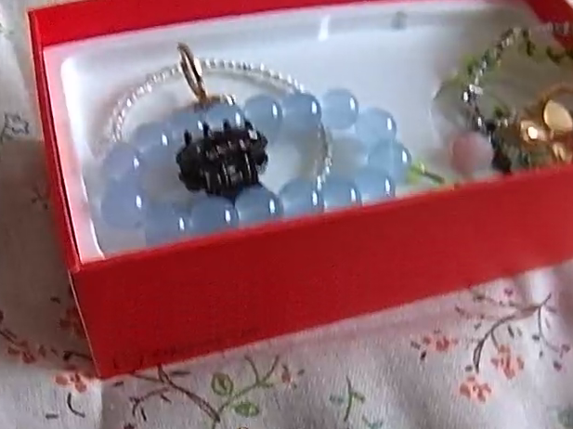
For the black beaded charm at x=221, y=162 versus the red box at x=180, y=301 in the camera frame, the vertical direction is up.
For the red box at x=180, y=301 to be centred across the width of the image, it must move to the right.
